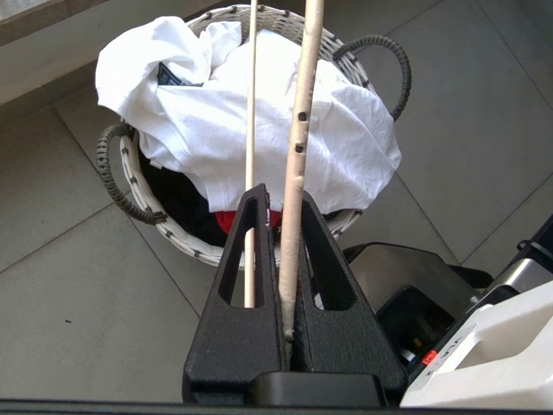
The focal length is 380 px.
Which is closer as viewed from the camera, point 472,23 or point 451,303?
point 451,303

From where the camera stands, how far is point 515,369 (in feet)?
0.89

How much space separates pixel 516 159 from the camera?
1.17m

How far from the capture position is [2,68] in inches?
22.54

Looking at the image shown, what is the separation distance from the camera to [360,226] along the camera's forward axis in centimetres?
94.9

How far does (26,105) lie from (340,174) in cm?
63.0

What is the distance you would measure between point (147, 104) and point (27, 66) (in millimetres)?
349

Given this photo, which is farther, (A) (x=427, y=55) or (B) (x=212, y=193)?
(A) (x=427, y=55)

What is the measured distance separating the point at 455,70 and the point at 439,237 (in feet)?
1.63

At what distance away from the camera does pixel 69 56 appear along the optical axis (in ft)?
2.18

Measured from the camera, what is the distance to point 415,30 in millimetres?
1120

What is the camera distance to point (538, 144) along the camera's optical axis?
1211 mm

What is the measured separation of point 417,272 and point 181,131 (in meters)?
0.48

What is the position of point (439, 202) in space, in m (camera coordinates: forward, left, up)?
(1.047, -0.430, 0.015)

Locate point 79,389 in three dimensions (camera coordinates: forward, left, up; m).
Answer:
(0.684, 0.378, -0.349)

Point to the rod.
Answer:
(299,133)

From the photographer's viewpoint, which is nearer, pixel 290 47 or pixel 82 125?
pixel 290 47

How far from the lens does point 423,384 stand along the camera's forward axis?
0.41 meters
